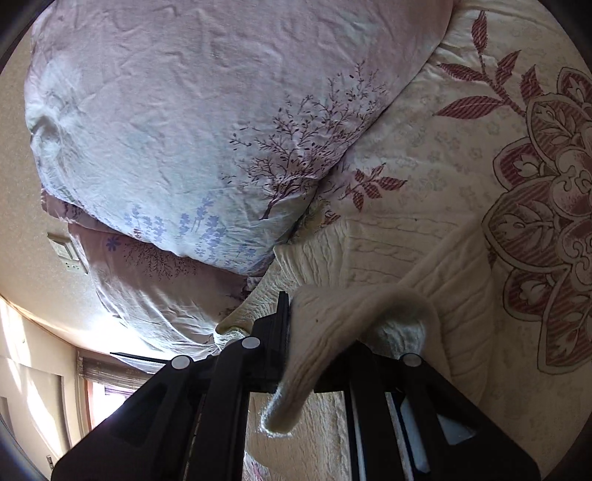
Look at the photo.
depth of the spot at column 396, row 290
[mm] Just the number.
93
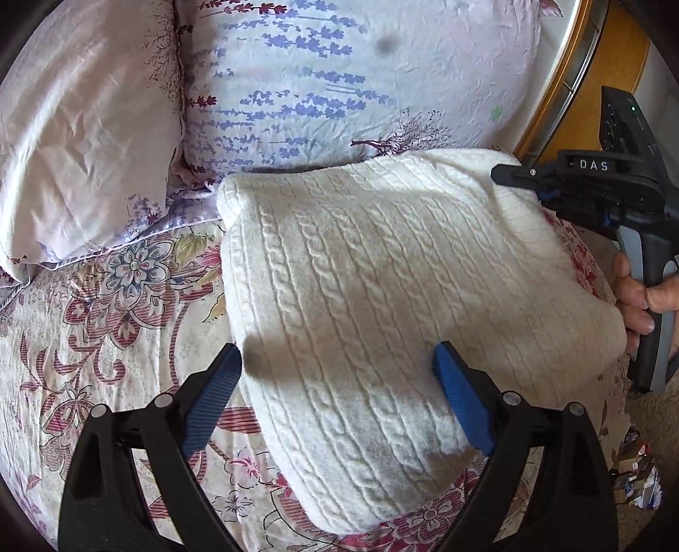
depth of the spot at column 445, row 266
[mm] Just the number.
140
